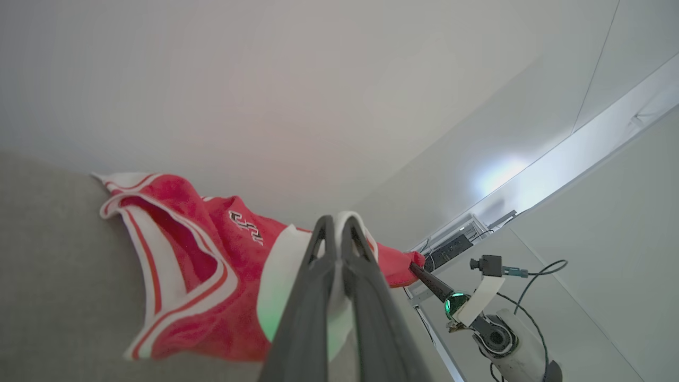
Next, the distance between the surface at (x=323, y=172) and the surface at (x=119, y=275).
My estimate is 386 millimetres.

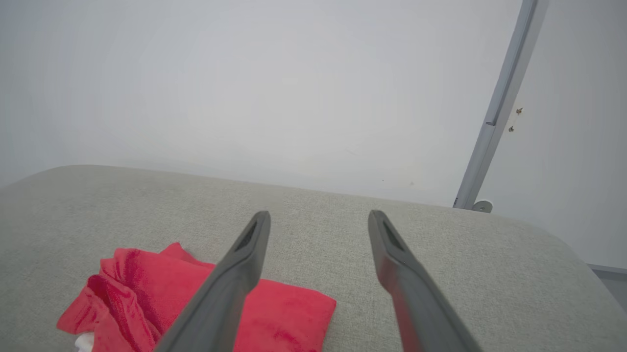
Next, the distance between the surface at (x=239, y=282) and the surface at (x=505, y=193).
My estimate is 696 millimetres.

